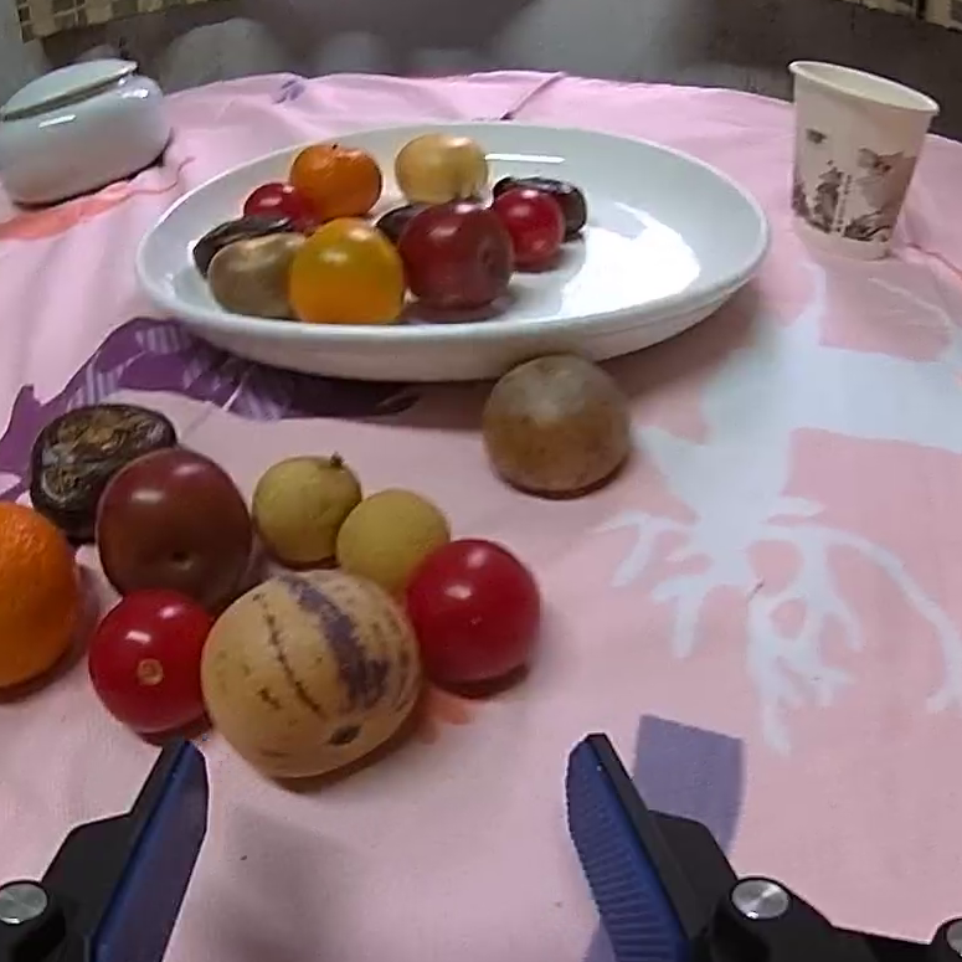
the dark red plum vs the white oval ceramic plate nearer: the dark red plum
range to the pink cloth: 129 mm
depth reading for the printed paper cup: 253 mm
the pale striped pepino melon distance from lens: 127 mm
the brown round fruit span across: 40 mm
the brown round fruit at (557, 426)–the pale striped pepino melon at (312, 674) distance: 100 mm
